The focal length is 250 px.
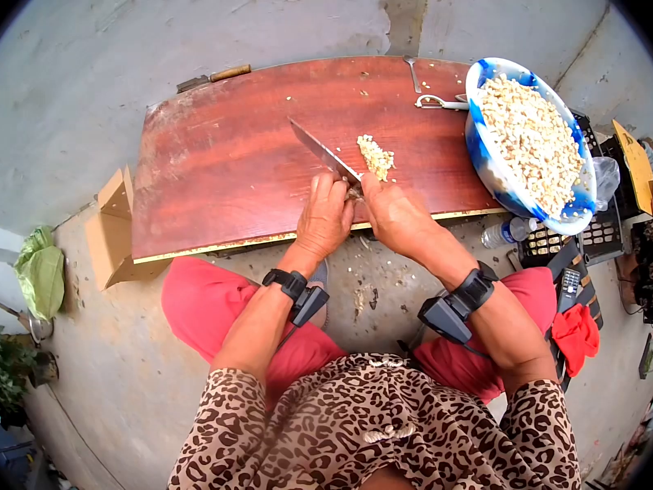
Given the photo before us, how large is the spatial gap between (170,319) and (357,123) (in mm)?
457

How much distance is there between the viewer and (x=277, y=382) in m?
0.340

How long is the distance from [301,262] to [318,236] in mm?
45

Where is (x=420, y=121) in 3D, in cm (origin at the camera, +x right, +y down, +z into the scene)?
(18.9, -24.9, 43.7)

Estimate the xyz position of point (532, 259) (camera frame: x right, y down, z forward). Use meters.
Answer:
(0.686, 0.040, 0.626)

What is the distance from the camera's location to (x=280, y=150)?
0.433 m

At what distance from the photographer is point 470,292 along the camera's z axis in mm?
240

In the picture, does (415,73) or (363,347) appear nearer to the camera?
(415,73)

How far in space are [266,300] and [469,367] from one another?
31.9 centimetres

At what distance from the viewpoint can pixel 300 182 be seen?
1.395 ft

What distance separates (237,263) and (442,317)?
0.599 metres

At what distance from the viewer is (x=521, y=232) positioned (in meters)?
0.529

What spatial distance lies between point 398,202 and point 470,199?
0.238 meters

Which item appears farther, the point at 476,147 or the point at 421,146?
the point at 421,146

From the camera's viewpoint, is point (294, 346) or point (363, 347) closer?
point (294, 346)

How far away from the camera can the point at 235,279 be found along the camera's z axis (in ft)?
1.118

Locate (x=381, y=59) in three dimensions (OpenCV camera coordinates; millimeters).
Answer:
(130, -432, 455)

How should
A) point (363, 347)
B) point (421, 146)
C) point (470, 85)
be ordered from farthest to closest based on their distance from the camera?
1. point (363, 347)
2. point (421, 146)
3. point (470, 85)

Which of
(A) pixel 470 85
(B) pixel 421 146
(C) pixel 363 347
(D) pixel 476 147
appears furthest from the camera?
(C) pixel 363 347

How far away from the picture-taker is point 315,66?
0.456 m

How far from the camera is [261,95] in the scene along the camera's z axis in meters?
0.449

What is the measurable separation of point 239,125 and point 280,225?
231 mm

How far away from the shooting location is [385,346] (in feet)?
2.084
